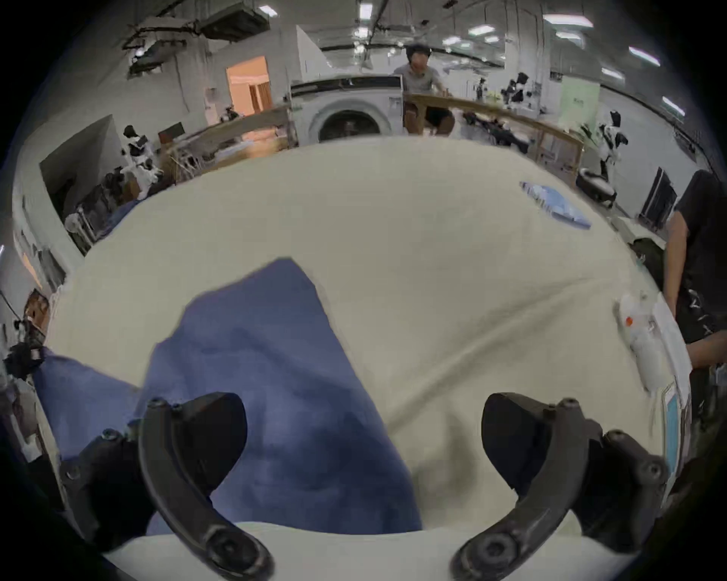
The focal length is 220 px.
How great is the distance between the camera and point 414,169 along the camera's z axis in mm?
383

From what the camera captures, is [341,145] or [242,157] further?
[242,157]

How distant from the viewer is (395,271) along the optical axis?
0.671 ft

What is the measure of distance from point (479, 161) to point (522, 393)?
1.827 ft

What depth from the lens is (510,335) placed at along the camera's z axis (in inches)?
5.96

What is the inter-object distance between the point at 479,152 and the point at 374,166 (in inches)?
15.32

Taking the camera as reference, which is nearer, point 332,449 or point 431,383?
point 332,449

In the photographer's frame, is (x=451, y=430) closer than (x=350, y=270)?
Yes

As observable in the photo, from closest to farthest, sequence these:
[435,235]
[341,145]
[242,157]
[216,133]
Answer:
1. [435,235]
2. [341,145]
3. [216,133]
4. [242,157]

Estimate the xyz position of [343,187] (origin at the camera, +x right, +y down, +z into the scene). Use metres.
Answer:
(-0.033, -0.176, 0.338)

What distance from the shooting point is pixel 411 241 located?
0.233 metres

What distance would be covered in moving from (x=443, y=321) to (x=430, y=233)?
0.120m

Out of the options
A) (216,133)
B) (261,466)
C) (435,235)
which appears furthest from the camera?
(216,133)

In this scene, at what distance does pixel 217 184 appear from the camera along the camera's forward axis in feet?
1.524

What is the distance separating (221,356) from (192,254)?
0.206 metres

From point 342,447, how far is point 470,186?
419 mm

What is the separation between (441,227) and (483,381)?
0.187 metres

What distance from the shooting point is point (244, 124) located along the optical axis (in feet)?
2.975

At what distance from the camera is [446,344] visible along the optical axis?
0.501ft

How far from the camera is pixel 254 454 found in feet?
0.339

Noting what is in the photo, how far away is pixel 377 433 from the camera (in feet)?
0.378

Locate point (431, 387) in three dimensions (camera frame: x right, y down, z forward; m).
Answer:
(0.046, 0.066, 0.134)

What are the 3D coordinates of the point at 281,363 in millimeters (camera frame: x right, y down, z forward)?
(-58, 51, 139)
